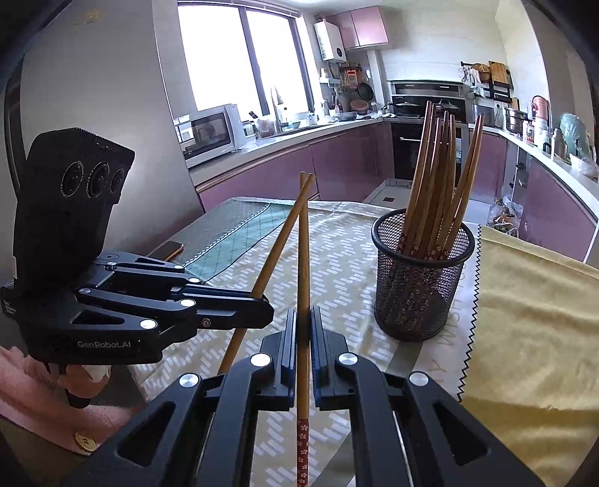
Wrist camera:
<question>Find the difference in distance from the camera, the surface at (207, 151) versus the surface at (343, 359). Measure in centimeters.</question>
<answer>84.4 centimetres</answer>
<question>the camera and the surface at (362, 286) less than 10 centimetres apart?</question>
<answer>no</answer>
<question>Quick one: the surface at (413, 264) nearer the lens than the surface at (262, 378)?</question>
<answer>no</answer>
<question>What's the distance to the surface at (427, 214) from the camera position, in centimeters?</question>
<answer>18.8 centimetres</answer>
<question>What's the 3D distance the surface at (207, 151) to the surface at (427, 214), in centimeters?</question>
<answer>102.7 centimetres</answer>
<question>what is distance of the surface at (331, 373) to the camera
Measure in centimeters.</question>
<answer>7.5 centimetres</answer>
